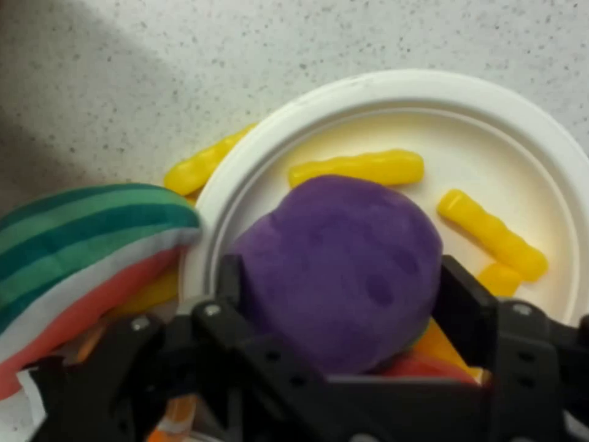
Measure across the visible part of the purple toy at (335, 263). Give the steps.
Actual size ≈ 6.2 cm
Edges: (281, 202), (406, 345)
Size in the image = √((406 − 281)² + (345 − 202)²) = 190 px
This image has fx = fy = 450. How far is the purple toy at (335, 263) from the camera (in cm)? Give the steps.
Depth = focal length × actual size / size in the image = 450 × 6.2 / 190 = 14.7 cm
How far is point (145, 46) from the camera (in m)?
0.18
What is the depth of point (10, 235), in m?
0.14
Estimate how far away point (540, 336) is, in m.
0.11
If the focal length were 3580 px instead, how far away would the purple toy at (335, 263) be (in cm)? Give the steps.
Depth = focal length × actual size / size in the image = 3580 × 6.2 / 190 = 116.8 cm
